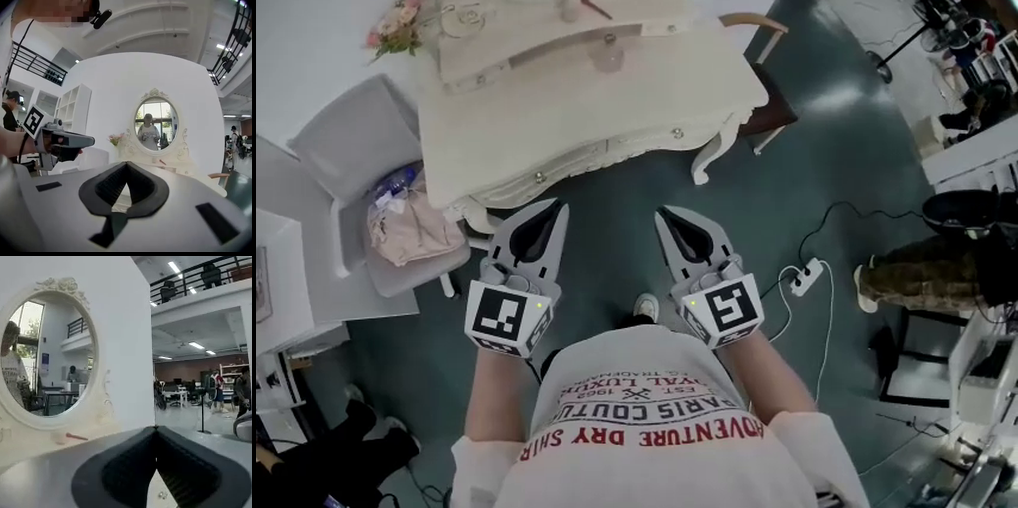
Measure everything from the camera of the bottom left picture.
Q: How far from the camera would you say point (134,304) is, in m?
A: 1.088 metres.
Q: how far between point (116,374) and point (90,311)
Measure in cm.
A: 40.8 centimetres.
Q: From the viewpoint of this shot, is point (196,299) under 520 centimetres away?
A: Yep.
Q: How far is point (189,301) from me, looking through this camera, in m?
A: 2.597 metres.
